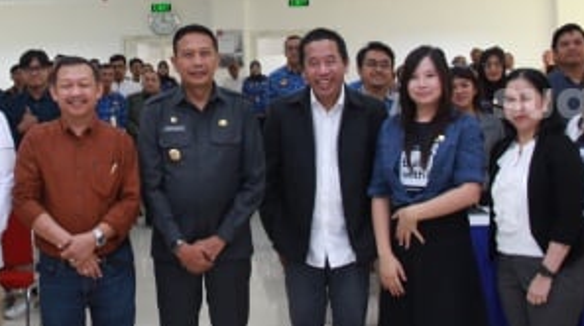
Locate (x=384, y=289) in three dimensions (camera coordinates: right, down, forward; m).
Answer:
(0.34, 0.47, 3.30)

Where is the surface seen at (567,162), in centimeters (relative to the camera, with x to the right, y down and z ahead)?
(93, -1, 306)

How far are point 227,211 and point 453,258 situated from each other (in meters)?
0.82

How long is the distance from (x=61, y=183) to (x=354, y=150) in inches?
44.0

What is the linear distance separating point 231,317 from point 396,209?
0.74 m

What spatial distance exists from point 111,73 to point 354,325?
250 inches

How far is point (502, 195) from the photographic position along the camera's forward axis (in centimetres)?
322

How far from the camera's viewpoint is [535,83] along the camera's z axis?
3141 mm

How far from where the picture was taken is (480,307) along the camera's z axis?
3236 mm

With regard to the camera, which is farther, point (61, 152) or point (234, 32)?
point (234, 32)

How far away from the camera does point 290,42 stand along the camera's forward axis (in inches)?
265

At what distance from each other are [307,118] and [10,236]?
2.00 metres

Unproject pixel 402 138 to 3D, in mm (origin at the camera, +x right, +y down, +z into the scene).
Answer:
(398, -94, 3211)

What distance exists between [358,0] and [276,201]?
12.0 meters

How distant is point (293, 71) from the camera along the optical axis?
676cm

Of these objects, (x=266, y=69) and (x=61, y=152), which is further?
(x=266, y=69)

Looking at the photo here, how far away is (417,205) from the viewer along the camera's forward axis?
3130 millimetres

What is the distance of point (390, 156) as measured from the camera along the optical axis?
3.21m

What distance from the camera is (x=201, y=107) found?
3.16 metres

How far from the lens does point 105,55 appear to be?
48.6 feet
